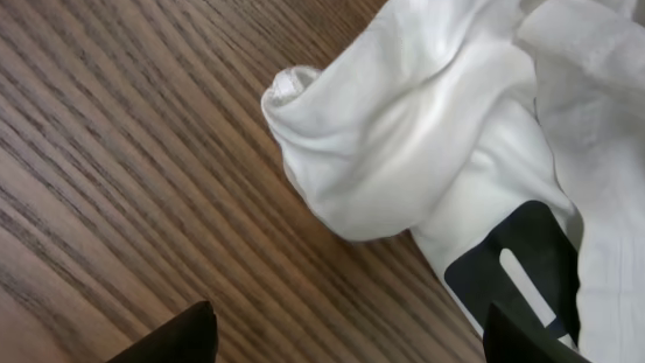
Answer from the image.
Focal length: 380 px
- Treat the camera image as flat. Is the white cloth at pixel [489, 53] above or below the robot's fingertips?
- above
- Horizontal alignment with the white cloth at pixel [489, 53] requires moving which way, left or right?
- right
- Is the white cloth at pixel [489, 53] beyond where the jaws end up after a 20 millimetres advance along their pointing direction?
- yes
